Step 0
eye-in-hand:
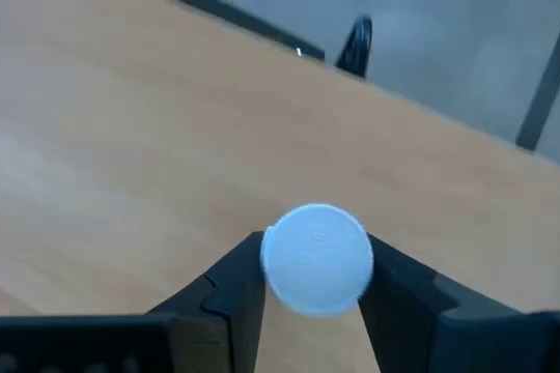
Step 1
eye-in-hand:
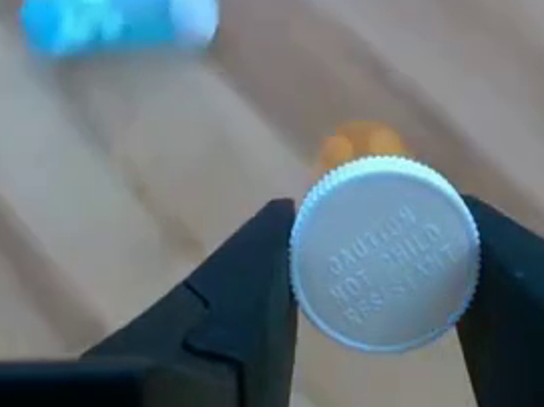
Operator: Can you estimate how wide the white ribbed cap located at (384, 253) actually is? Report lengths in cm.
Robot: 2.6
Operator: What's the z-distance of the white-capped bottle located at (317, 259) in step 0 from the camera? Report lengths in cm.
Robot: 8.2
